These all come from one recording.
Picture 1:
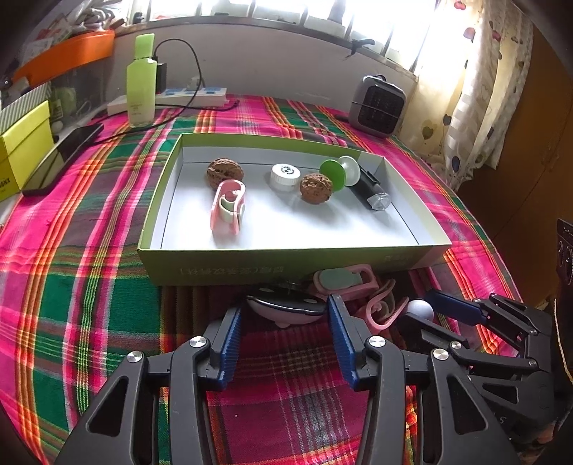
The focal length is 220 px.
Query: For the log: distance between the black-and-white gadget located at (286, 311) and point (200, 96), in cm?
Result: 40.7 cm
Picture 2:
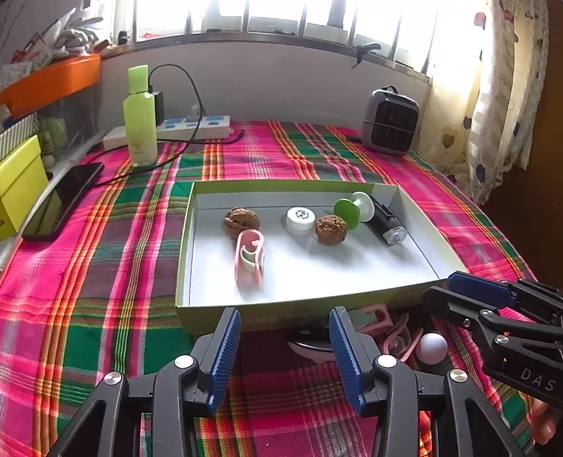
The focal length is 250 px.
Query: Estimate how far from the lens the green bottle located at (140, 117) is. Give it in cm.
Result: 28.6 cm
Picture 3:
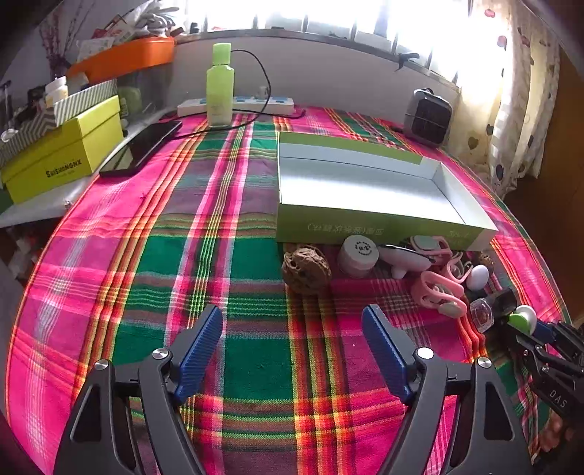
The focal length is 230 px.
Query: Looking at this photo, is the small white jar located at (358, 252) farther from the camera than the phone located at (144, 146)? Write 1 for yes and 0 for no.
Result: 0
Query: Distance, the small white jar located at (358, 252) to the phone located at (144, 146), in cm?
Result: 31.5 cm
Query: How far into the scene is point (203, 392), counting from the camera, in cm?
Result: 9.4 cm
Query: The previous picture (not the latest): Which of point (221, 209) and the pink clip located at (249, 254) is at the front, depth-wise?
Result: the pink clip located at (249, 254)
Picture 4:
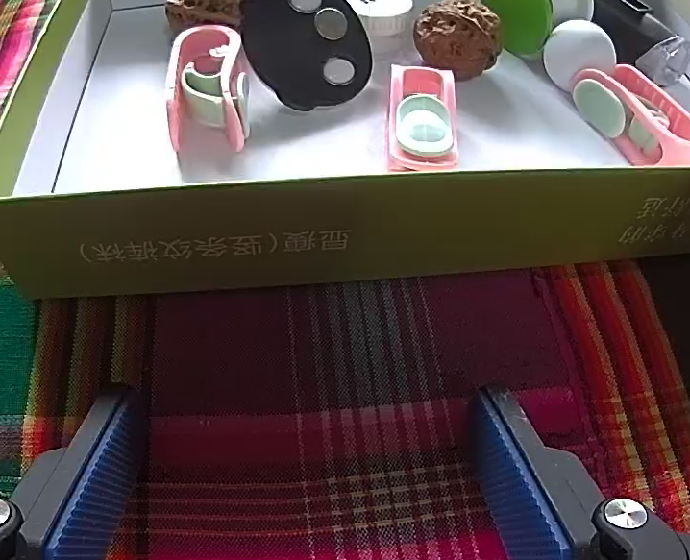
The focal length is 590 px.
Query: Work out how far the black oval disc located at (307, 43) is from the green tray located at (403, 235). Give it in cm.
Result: 7.5 cm
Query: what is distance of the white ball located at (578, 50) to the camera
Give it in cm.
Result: 17.7 cm
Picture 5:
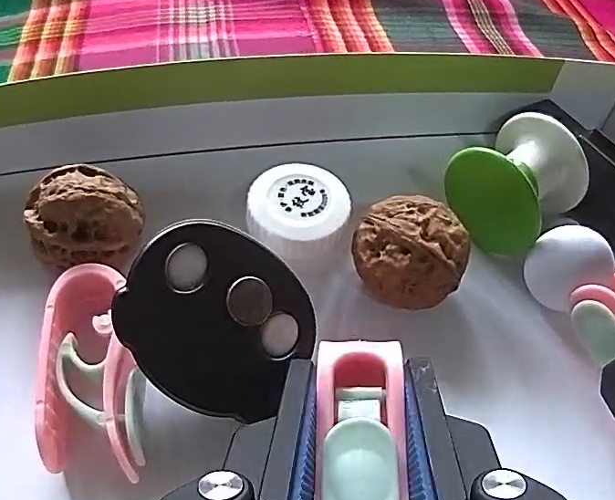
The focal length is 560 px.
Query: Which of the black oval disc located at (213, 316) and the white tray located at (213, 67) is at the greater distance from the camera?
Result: the white tray
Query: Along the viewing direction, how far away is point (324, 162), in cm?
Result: 17.6 cm
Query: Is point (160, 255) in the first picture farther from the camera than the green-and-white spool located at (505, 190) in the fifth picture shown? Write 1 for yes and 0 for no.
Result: 0
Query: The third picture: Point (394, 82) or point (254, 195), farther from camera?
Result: point (394, 82)
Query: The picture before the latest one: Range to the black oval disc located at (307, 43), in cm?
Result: 16.6 cm
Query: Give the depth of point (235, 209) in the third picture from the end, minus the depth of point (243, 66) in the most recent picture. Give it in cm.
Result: 3.8 cm
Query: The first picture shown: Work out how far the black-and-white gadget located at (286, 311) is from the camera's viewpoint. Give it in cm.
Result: 10.1 cm
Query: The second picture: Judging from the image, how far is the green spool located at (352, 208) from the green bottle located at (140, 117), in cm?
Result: 30.6 cm
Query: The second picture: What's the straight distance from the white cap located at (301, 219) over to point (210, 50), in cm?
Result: 52.3 cm
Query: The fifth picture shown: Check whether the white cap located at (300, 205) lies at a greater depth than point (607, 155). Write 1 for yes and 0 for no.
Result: 0
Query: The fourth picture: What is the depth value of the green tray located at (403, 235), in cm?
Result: 12.7 cm
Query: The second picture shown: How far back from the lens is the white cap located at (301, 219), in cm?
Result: 23.0 cm
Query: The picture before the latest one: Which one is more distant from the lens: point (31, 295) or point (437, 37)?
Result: point (437, 37)
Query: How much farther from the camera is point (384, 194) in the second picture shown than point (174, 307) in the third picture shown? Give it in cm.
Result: 16.3 cm
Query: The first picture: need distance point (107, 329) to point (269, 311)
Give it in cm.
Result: 10.2 cm
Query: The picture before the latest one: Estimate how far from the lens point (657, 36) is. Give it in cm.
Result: 18.6 cm
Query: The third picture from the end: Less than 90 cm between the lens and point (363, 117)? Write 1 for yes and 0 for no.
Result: 1
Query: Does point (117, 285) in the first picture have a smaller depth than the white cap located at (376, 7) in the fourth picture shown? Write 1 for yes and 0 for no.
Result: 1
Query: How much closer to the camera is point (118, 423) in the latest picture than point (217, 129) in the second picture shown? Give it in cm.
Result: 30.8 cm
